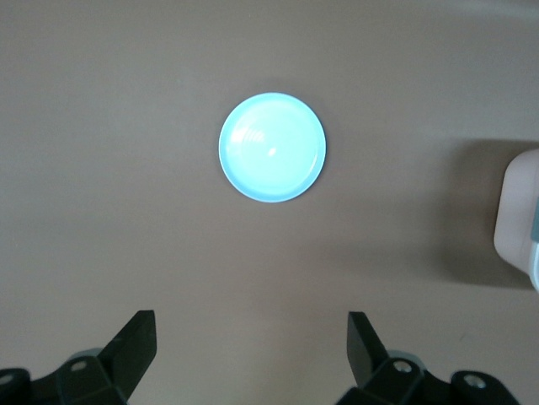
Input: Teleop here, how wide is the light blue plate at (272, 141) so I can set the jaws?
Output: 0.185 m
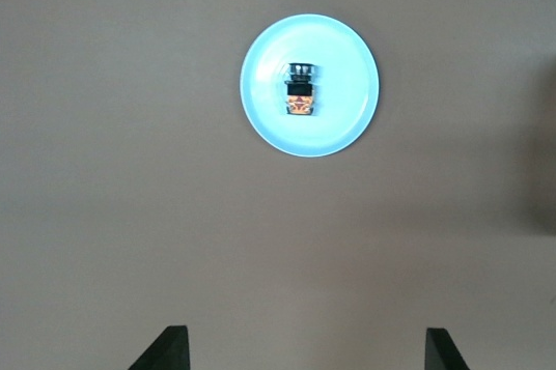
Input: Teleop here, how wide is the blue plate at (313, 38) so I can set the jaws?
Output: 0.185 m
